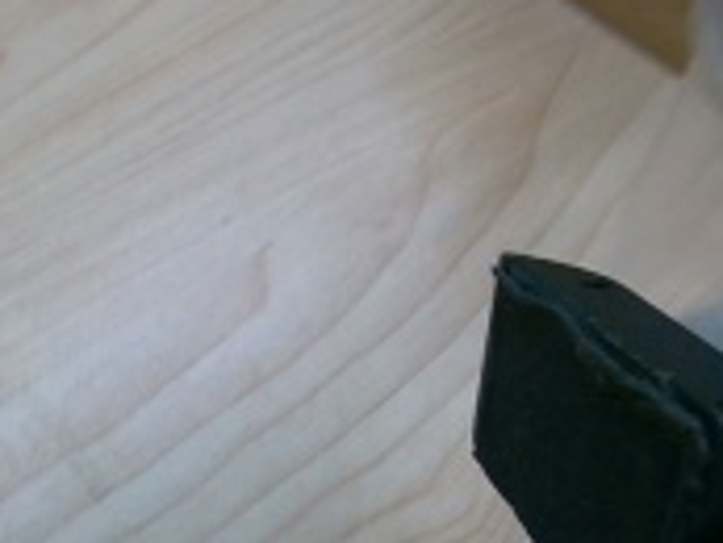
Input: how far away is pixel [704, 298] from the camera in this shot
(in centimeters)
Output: about 23 cm
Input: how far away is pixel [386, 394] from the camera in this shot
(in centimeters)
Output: about 20 cm
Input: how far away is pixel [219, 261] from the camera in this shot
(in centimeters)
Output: about 21 cm
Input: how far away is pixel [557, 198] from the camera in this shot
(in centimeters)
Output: about 24 cm
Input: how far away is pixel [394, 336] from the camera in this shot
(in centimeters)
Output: about 21 cm
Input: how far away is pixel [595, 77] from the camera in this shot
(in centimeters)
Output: about 26 cm
